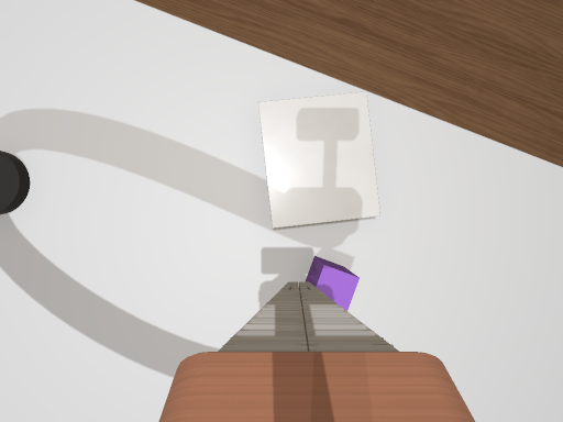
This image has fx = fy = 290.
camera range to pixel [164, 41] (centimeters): 41
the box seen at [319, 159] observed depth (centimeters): 39
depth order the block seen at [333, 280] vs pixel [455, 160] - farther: pixel [455, 160]
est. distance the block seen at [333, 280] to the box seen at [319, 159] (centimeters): 16
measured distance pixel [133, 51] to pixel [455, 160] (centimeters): 50
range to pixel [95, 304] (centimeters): 40
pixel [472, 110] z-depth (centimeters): 124
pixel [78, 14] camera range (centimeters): 41
